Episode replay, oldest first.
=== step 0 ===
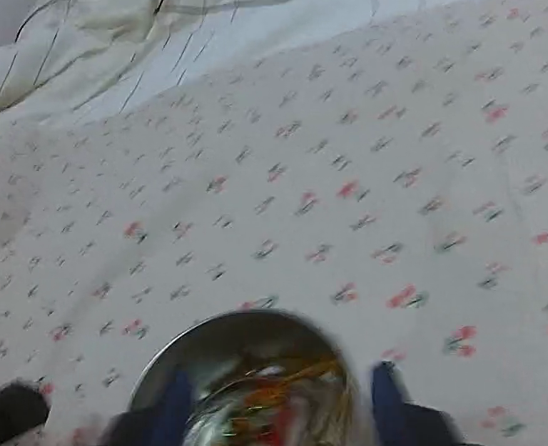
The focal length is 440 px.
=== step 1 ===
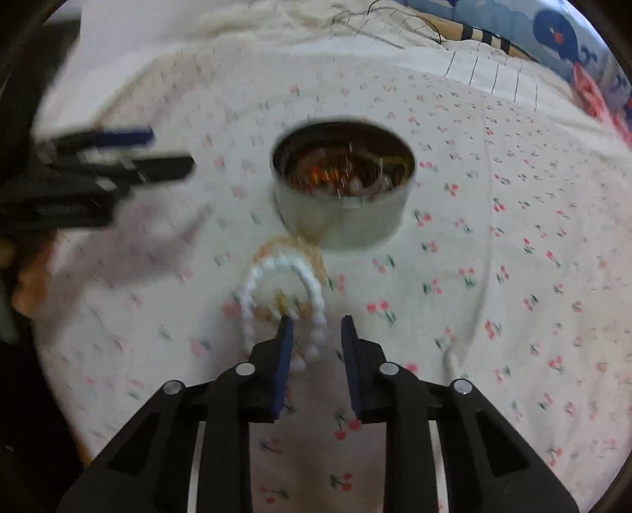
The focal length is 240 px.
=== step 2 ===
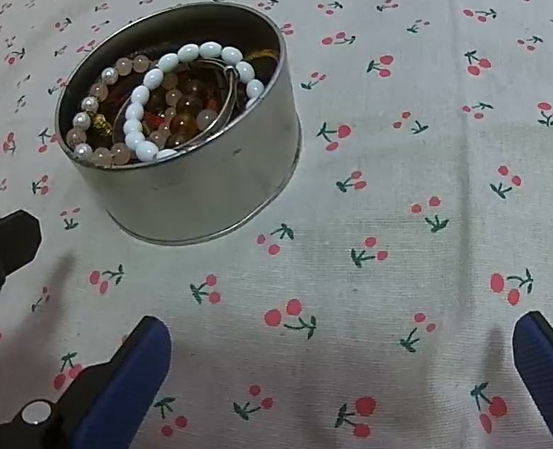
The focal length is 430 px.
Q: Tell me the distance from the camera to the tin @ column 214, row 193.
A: 15.1cm
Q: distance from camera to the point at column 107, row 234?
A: 17.7cm
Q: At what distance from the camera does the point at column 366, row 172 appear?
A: 16.0cm
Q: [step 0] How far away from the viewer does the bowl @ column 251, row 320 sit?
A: 17.9cm
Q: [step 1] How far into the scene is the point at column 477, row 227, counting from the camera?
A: 15.0cm
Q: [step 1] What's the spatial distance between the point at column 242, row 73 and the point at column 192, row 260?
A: 38.2cm
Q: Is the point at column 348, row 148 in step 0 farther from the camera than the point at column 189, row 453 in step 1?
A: Yes
